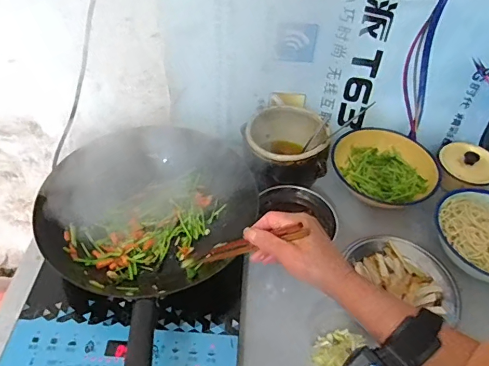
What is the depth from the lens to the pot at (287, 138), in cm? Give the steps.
Edges: (243, 147), (329, 147)
Actual span parallel to the image plane ~ 15.5 cm
Span in pixels = 329 - 243 = 86 px
Focal length ~ 410 px
Depth = focal length * actual span / span in pixels = 410 * 15.5 / 86 = 73.9 cm
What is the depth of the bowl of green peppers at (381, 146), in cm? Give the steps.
Edges: (333, 168), (438, 168)
Actual span parallel to the image plane ~ 19.5 cm
Span in pixels = 438 - 333 = 105 px
Depth = focal length * actual span / span in pixels = 410 * 19.5 / 105 = 76.1 cm
